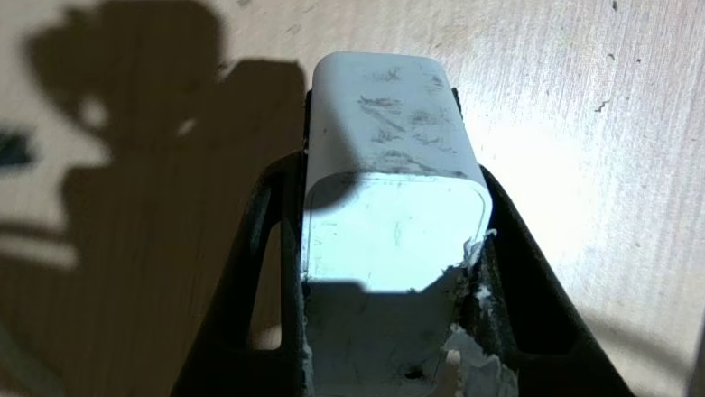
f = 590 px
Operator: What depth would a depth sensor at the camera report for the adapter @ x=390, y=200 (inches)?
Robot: Looking through the camera, the adapter @ x=390, y=200 is about 3.6 inches away.
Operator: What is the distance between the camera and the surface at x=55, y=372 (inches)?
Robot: The surface at x=55, y=372 sits 9.6 inches from the camera.
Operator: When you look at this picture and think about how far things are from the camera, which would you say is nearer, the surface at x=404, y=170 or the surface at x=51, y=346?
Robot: In this photo, of the surface at x=404, y=170 and the surface at x=51, y=346, the one closer to the camera is the surface at x=404, y=170.
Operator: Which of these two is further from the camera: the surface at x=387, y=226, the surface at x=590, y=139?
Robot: Of the surface at x=387, y=226 and the surface at x=590, y=139, the more distant from the viewpoint is the surface at x=590, y=139.
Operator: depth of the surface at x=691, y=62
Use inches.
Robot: In this image, the depth of the surface at x=691, y=62 is roughly 9.5 inches.
